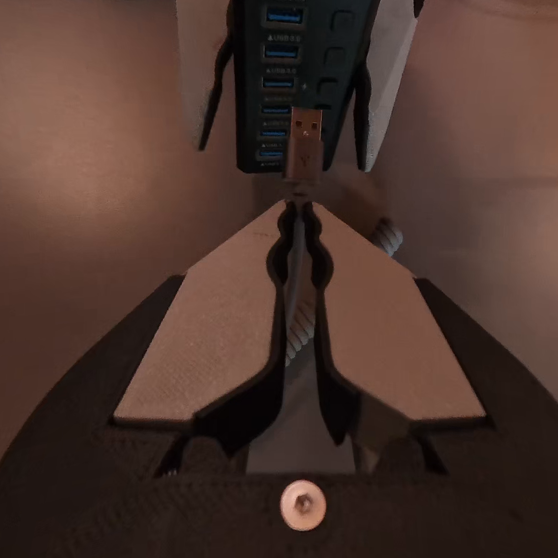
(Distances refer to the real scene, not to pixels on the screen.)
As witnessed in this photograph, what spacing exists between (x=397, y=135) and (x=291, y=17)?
5.37 inches

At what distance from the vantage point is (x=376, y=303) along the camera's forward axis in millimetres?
88

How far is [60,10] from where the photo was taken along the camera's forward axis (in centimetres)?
22.9

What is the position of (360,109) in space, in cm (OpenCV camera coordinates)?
(3.5, -7.2, 15.4)

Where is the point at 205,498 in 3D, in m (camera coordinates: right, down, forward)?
(-0.009, 0.028, 0.054)

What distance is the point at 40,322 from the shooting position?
0.198 metres

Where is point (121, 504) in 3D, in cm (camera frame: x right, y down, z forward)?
(-2.0, 2.9, 5.4)

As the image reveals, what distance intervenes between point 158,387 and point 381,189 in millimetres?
194

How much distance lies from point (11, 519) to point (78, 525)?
1.2 cm

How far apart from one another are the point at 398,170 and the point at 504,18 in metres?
0.167

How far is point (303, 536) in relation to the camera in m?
0.051

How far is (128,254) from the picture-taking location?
0.208 m

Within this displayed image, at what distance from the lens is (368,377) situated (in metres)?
0.072

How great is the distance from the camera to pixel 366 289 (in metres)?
0.092

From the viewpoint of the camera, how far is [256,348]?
0.079m

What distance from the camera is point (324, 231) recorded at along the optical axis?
4.48 inches
